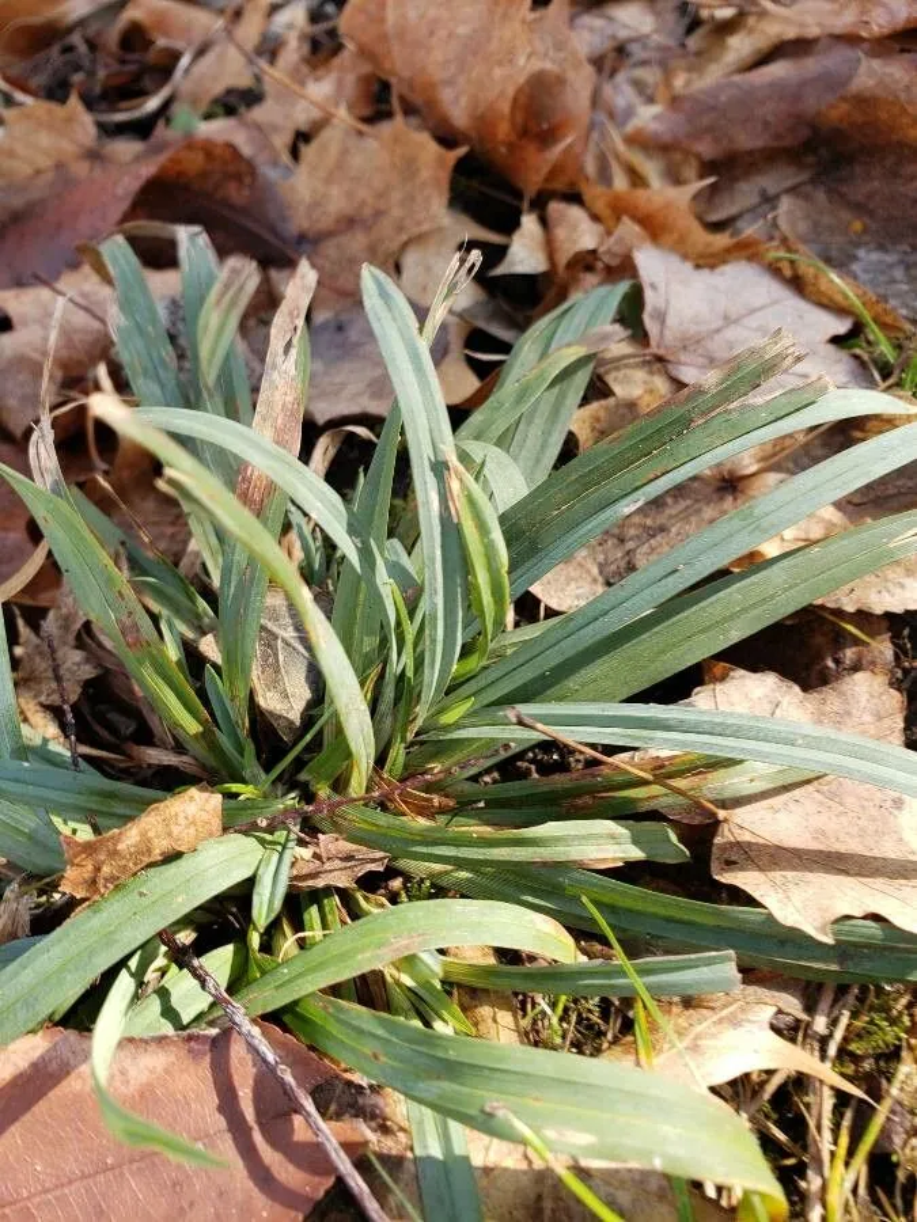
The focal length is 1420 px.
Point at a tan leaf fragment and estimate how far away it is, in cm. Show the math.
Location: (736, 319)
Edges: (644, 292), (867, 371)
Span in pixels = √((867 - 644)² + (371 - 292)²) = 237 px
True span ≈ 7.9 cm
Distance from the camera = focal length · true span / span in pixels = 1420 · 7.9 / 237 = 47.3 cm
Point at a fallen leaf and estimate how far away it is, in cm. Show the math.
Location: (730, 1044)
Edges: (616, 1047), (863, 1096)
Span in pixels = √((863 - 616)² + (1096 - 1047)²) = 252 px
True span ≈ 5.9 cm
Distance from the camera = focal length · true span / span in pixels = 1420 · 5.9 / 252 = 33.2 cm
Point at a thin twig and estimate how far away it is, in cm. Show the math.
Location: (360, 797)
Edges: (227, 830), (510, 748)
Span in pixels = √((510 - 227)² + (830 - 748)²) = 295 px
True span ≈ 7.4 cm
Distance from the camera = focal length · true span / span in pixels = 1420 · 7.4 / 295 = 35.6 cm
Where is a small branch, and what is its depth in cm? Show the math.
Location: (618, 763)
Edges: (507, 714), (727, 815)
Span in pixels = √((727 - 507)² + (815 - 714)²) = 242 px
True span ≈ 5.8 cm
Distance from the camera = focal length · true span / span in pixels = 1420 · 5.8 / 242 = 34.0 cm
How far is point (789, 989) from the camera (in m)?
0.356
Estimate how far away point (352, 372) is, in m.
0.492
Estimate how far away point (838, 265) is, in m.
0.501
